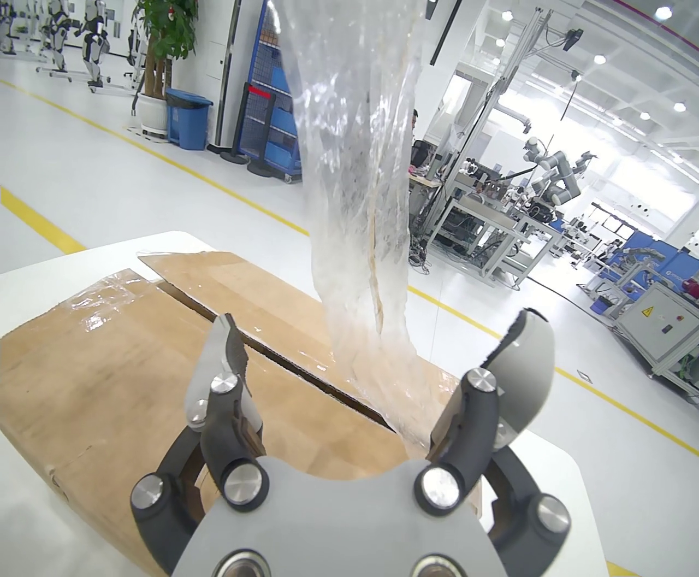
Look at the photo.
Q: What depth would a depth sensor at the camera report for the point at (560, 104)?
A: About 372 centimeters
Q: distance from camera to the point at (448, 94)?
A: About 404 centimeters
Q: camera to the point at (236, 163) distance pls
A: About 311 centimeters
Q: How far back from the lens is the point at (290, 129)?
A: About 303 centimeters
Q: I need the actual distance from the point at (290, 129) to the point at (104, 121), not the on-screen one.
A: About 204 centimeters
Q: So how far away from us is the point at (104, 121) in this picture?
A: About 271 centimeters
